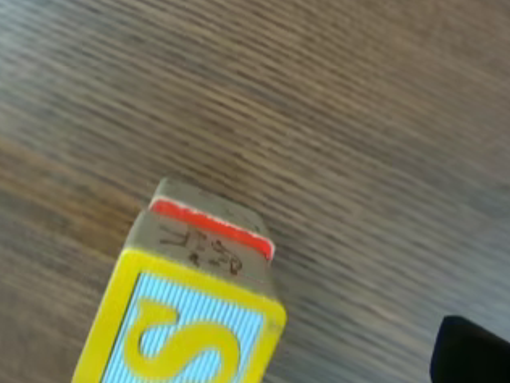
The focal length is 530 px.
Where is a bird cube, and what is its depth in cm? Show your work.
Pixel: (191, 317)
Edge pixels: (104, 299), (267, 362)
Apparent size = sqrt((267 - 104)^2 + (362 - 299)^2) = 175 px
Real size: about 2.9 cm
Depth = focal length * real size / apparent size = 530 * 2.9 / 175 = 8.8 cm
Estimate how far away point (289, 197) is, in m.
0.15
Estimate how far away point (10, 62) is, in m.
0.14
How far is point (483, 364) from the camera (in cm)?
7.9
